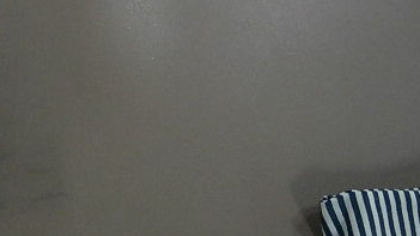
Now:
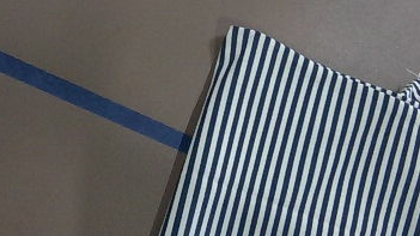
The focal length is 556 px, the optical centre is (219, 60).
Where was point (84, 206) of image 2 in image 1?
out of view
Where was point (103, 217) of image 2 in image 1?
out of view
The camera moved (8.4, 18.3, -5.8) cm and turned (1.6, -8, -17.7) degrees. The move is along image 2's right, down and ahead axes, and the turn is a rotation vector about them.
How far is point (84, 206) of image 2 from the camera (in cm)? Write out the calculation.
Match in image 1: out of view, so can't triangulate
Depth ≈ 27.9 cm
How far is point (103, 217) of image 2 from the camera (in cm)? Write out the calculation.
Match in image 1: out of view, so can't triangulate
Depth ≈ 28.0 cm
